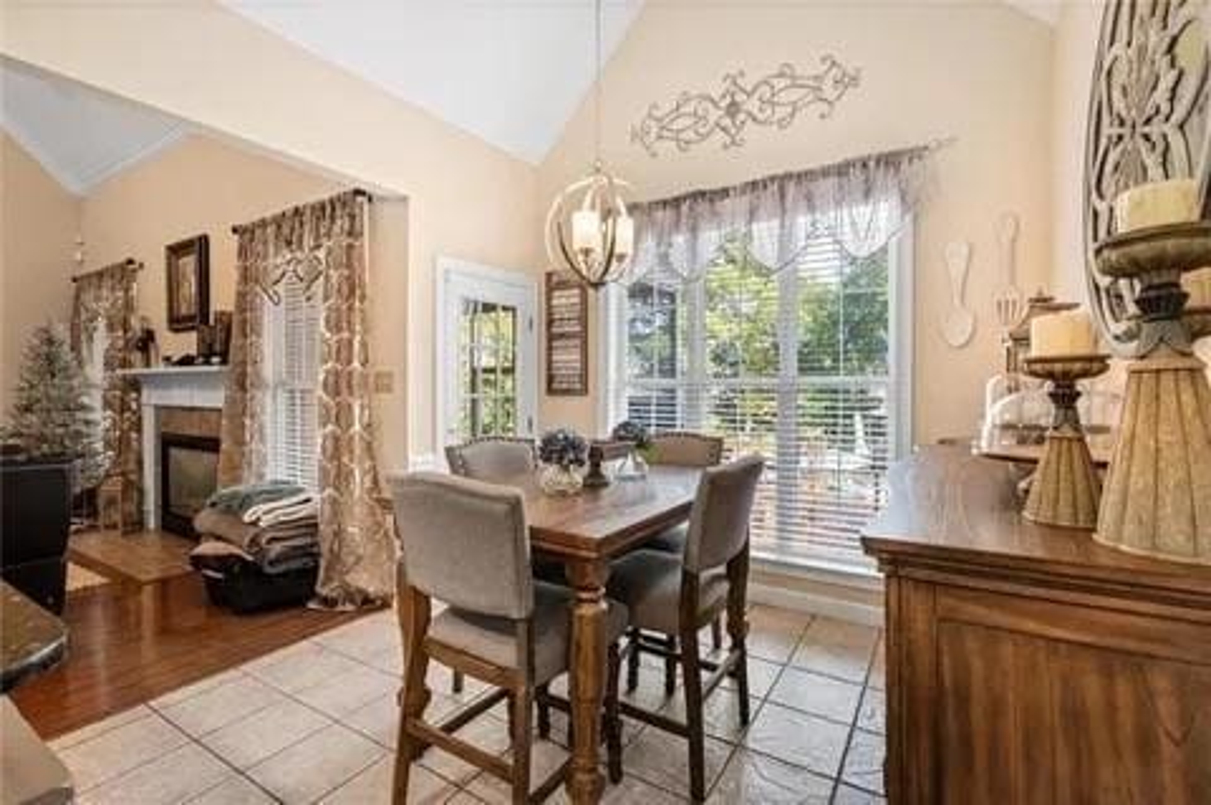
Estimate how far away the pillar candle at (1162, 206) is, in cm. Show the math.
Endpoints: (1113, 212), (1199, 197)
True size ≈ 11.9 cm
Size in the image = sqrt((1199 - 1113)^2 + (212 - 197)^2) = 87 px
Focal length ≈ 610 px
Depth = focal length * true size / size in the image = 610 * 11.9 / 87 = 83.4 cm
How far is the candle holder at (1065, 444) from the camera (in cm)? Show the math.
Endpoints: (1066, 357), (1064, 528)
True size ≈ 28.4 cm
Size in the image = sqrt((1066 - 1064)^2 + (528 - 357)^2) = 171 px
Depth = focal length * true size / size in the image = 610 * 28.4 / 171 = 101.3 cm
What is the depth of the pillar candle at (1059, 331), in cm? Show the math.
Endpoints: (1029, 337), (1096, 333)
True size ≈ 11.7 cm
Size in the image = sqrt((1096 - 1029)^2 + (337 - 333)^2) = 67 px
Depth = focal length * true size / size in the image = 610 * 11.7 / 67 = 106.5 cm
